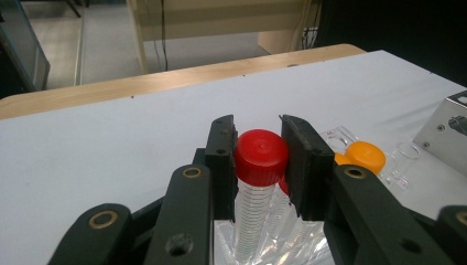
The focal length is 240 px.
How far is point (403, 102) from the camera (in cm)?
41.5
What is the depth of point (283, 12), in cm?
167.5
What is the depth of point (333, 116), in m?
0.371
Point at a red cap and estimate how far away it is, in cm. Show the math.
Location: (261, 151)
Endpoints: (261, 129), (261, 186)
Size in the image = 186 - 129 = 57 px
Physical size ≈ 2.5 cm
Distance = focal length × physical size / size in the image = 240 × 2.5 / 57 = 10.5 cm
